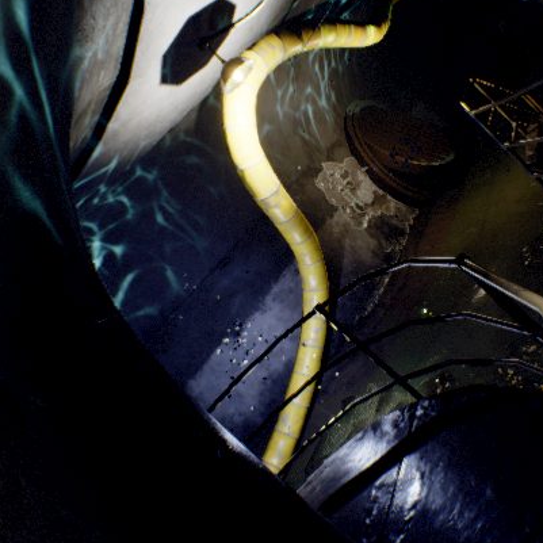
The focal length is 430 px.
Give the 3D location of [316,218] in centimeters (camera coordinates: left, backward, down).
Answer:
(-85, -780, -96)

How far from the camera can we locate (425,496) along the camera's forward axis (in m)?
2.92

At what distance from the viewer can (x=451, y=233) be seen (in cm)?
843

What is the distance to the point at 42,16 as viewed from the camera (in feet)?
7.12

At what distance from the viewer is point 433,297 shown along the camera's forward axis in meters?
7.09

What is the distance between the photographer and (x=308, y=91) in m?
8.35

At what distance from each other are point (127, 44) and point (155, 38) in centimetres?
23

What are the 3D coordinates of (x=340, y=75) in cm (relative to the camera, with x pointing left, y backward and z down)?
(-162, -957, -452)

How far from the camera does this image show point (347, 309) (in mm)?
7590

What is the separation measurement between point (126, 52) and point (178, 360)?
5.05 metres

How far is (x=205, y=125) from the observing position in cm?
621

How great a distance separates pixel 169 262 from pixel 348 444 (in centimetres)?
409

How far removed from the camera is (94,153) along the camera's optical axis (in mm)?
4443

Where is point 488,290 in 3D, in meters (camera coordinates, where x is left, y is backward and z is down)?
(-1.00, -1.89, 0.09)

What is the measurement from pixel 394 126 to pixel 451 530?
9.43 m

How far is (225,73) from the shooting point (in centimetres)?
420

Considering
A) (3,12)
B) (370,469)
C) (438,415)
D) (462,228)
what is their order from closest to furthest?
(3,12)
(438,415)
(370,469)
(462,228)

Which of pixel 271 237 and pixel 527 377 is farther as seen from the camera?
pixel 271 237

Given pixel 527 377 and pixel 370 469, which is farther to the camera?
pixel 527 377

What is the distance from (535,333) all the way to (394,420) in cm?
226

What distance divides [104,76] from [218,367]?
5069 mm

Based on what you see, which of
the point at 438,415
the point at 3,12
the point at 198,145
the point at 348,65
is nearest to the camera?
the point at 3,12

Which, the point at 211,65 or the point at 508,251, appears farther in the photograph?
the point at 508,251
